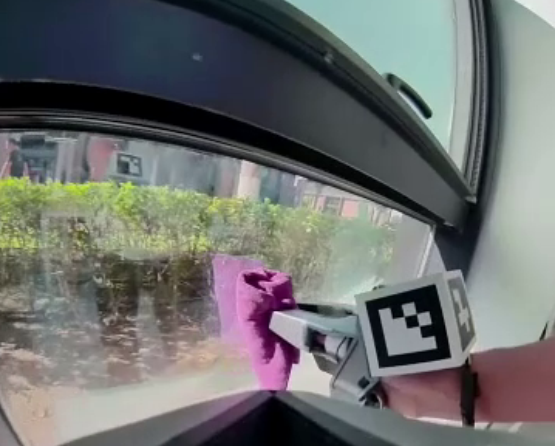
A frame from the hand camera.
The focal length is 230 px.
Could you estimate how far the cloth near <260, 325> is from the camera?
around 0.246 m
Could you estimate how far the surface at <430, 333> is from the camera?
around 0.131 m
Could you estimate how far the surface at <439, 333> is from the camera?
around 0.129 m
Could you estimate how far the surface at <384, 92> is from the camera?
around 0.225 m
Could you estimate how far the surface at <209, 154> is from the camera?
around 0.247 m
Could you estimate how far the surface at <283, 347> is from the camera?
around 0.244 m
